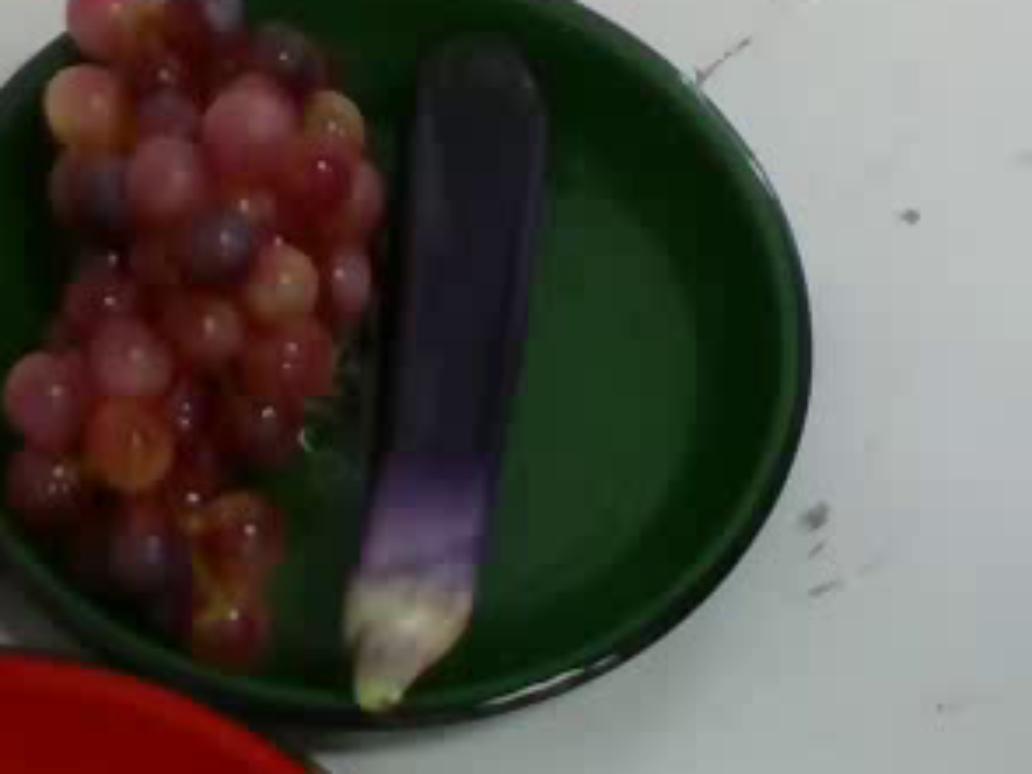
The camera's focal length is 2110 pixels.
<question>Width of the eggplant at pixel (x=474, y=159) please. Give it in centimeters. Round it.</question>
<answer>3</answer>
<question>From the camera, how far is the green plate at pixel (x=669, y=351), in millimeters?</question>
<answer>551</answer>
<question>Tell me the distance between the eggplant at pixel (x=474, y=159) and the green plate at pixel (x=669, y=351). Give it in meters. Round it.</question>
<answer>0.07</answer>
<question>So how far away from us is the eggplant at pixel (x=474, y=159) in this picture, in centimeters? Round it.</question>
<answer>53</answer>
